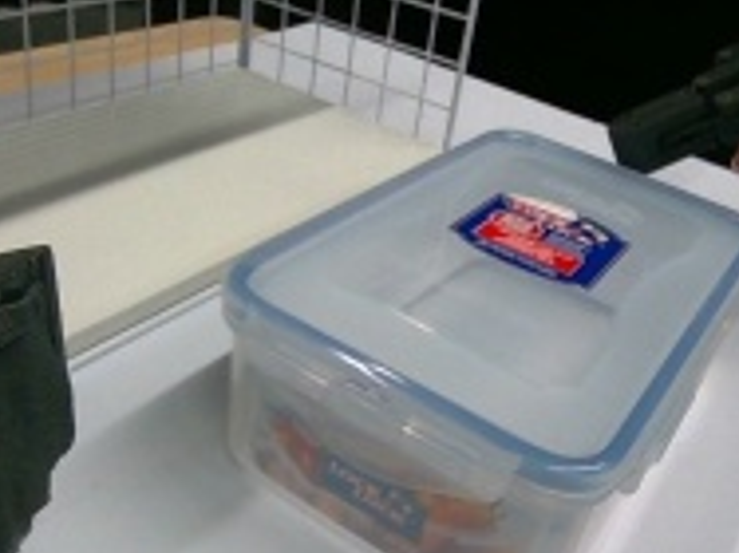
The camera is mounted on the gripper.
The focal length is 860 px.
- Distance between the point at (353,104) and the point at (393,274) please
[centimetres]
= 32.3
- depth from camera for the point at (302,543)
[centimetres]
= 25.3
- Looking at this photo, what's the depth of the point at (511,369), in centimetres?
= 23.1
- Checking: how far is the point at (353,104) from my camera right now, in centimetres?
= 56.6
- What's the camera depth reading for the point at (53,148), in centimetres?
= 41.5
